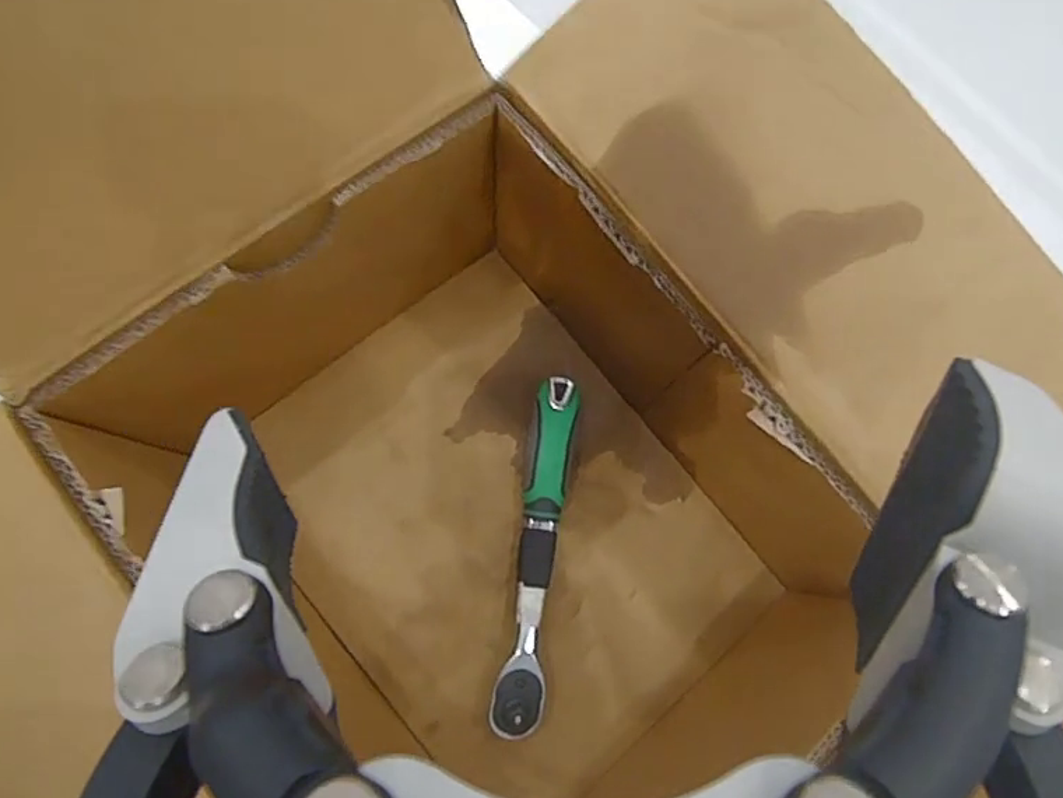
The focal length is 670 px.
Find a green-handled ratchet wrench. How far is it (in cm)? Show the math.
Position in the image: (533, 563)
Edge pixels: (512, 739), (566, 375)
Size in pixels = sqrt((566 - 512)^2 + (739 - 375)^2) = 368 px
True size: about 19.5 cm
Distance from the camera = focal length * true size / size in pixels = 670 * 19.5 / 368 = 35.5 cm
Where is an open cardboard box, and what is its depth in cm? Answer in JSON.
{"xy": [97, 63], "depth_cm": 21.4}
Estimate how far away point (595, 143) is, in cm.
28.4
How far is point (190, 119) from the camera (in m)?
0.23
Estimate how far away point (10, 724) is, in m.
0.20
